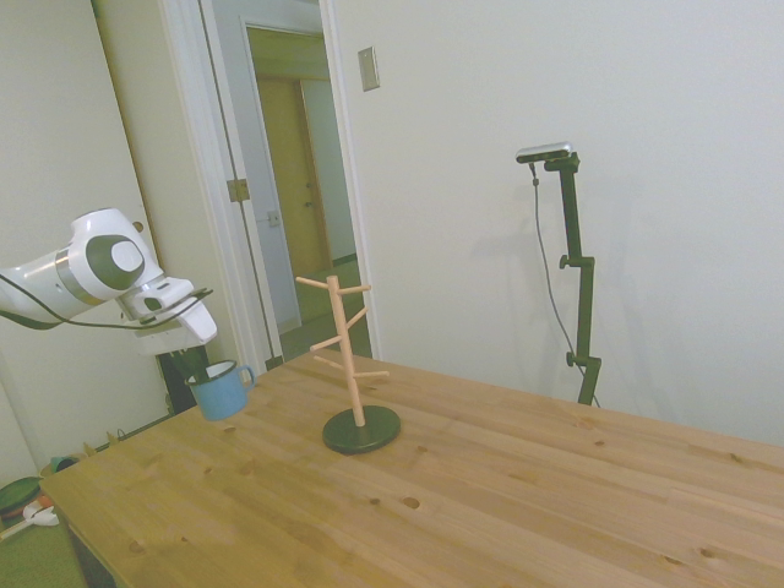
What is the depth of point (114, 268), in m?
0.683
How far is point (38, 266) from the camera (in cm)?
67.7
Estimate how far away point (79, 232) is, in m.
0.713
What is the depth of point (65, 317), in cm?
71.0
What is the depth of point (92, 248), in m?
0.672
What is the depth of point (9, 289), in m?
0.652
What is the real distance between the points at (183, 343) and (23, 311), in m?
0.220
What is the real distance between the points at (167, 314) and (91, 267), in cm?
13.9
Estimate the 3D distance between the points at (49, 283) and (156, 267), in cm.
16.0
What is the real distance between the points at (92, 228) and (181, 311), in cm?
17.4
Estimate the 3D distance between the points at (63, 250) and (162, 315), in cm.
16.5
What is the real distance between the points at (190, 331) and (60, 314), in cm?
17.7
